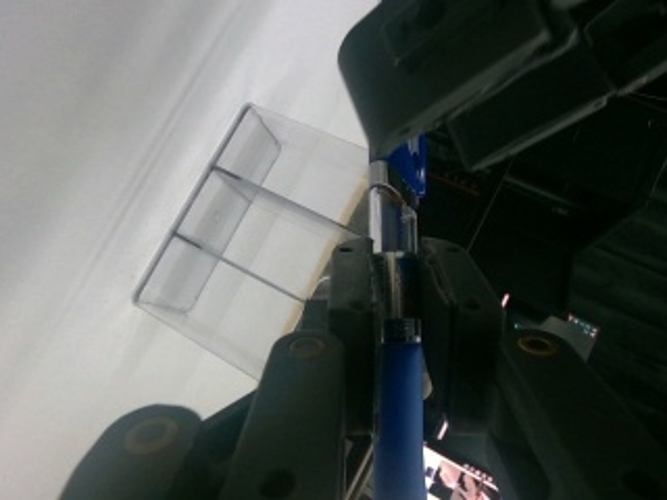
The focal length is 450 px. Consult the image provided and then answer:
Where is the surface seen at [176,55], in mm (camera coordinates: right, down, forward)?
(-67, -83, 196)

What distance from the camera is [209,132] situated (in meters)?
0.237

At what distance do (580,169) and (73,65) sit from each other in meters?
1.869

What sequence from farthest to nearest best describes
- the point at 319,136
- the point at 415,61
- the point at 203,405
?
the point at 203,405 → the point at 319,136 → the point at 415,61

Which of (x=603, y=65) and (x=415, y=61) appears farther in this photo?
(x=603, y=65)

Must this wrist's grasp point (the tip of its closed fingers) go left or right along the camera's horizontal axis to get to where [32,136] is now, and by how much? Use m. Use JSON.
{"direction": "left", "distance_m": 0.117}

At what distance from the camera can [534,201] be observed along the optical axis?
6.377ft

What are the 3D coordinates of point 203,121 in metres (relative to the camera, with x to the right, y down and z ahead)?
(-0.065, -0.064, 0.229)

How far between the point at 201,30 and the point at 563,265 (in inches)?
76.60

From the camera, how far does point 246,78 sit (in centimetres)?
24.4

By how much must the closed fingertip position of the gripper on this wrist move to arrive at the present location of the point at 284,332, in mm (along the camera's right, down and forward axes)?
(-37, 32, 103)

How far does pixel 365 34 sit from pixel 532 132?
0.215ft

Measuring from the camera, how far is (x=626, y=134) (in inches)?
65.09

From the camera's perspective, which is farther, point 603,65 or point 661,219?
point 661,219

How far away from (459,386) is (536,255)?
1.988m

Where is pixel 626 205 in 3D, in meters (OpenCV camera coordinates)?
(1.106, -0.169, 1.648)

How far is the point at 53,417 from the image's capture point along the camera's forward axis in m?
0.227

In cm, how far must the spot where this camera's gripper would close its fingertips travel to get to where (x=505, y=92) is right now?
8.1

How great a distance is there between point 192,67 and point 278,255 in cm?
9.4

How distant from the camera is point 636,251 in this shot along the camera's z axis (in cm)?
256.8

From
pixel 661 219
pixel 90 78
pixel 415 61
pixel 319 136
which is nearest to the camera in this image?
pixel 415 61

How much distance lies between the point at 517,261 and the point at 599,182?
436 millimetres

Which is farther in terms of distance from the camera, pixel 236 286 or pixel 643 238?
pixel 643 238

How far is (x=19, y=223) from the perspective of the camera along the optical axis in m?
0.168

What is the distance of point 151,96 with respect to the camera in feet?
0.637

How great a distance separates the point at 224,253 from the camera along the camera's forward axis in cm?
23.3

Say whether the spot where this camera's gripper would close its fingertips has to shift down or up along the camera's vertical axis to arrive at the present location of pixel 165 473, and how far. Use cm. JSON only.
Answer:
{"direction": "down", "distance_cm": 1.9}
